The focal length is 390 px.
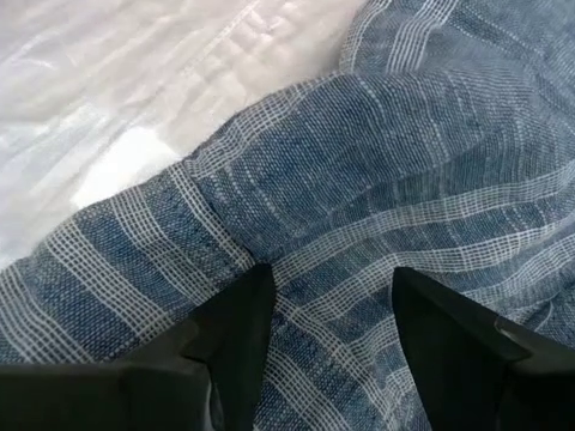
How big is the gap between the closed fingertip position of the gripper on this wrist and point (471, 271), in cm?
4.3

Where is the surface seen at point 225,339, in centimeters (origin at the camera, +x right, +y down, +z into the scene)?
(-1.1, 2.1, 6.7)

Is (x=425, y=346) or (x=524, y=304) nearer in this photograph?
(x=425, y=346)

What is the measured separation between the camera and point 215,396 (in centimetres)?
6.1

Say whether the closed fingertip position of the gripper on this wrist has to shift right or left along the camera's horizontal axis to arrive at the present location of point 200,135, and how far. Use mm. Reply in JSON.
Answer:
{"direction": "left", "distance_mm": 33}

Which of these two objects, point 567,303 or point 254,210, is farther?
point 567,303

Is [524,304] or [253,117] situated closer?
[253,117]

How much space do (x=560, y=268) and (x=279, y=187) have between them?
0.107m

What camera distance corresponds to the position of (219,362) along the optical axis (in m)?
0.063

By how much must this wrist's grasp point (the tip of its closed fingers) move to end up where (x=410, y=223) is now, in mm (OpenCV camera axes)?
(24, -18, 2)

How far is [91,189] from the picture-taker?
0.093 m

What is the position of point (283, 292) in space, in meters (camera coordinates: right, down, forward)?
(-0.001, 0.020, 0.102)

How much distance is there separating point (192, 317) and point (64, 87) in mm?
61

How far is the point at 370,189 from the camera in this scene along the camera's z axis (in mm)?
104

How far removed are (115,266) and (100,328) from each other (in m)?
0.014

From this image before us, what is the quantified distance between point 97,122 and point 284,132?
0.044m

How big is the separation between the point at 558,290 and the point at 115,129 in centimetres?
15.0

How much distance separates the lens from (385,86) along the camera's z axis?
9.5cm

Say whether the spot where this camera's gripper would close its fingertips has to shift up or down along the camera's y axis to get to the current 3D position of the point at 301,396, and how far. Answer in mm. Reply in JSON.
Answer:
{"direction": "down", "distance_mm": 26}

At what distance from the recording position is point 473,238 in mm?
114

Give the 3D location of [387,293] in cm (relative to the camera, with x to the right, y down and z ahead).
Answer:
(2.8, 2.2, 10.7)

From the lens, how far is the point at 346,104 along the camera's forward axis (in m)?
0.094

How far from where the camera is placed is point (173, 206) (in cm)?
8.8

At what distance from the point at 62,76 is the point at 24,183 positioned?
0.086 feet

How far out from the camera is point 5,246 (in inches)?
3.49
